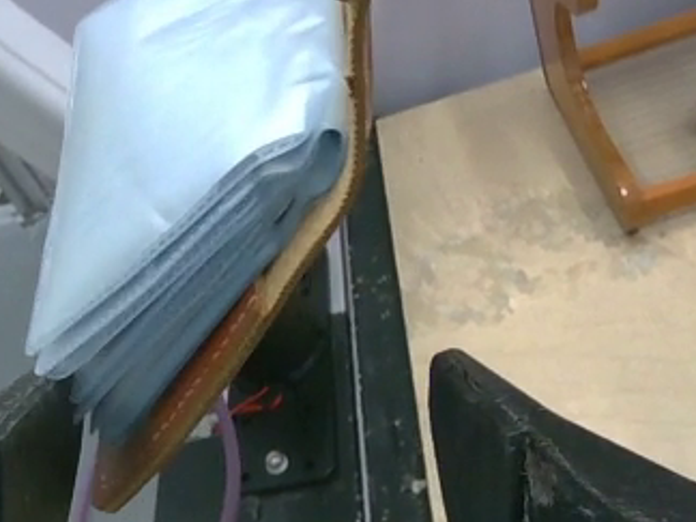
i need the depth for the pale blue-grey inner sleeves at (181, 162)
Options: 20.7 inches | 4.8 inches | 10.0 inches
4.8 inches
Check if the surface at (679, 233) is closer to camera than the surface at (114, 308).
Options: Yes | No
No
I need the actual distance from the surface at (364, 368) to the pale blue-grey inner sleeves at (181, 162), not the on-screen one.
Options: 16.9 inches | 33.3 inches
16.9 inches
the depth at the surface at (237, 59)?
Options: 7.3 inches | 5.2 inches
5.2 inches
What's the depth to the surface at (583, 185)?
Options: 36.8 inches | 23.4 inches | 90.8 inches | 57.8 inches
23.4 inches
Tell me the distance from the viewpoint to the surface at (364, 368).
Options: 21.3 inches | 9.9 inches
21.3 inches
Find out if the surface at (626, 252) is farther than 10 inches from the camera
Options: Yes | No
Yes
